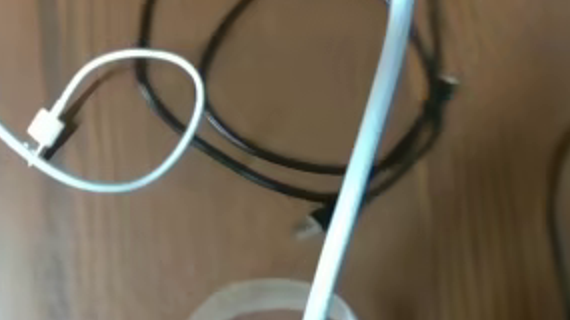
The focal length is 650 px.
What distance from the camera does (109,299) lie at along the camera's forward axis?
318mm

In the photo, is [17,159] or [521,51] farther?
[521,51]

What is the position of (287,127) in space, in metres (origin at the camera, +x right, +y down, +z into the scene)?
(0.001, -0.018, 0.350)

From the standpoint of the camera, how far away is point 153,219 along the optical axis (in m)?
0.328

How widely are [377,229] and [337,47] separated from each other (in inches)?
4.06

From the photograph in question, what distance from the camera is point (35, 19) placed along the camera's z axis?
328mm

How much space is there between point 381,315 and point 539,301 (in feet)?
0.320

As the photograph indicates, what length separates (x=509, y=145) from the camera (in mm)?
380

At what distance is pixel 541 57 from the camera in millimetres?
393

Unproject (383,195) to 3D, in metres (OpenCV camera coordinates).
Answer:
(0.054, 0.019, 0.358)

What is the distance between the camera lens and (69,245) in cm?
31.7

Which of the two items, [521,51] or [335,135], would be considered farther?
[521,51]

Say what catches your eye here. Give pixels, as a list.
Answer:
- coiled black cable (249, 51)

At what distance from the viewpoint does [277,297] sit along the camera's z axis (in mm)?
337

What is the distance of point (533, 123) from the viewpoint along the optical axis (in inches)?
15.16

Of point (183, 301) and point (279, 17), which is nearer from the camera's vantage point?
point (183, 301)

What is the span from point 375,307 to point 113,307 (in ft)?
0.446

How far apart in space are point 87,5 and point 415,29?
181 millimetres
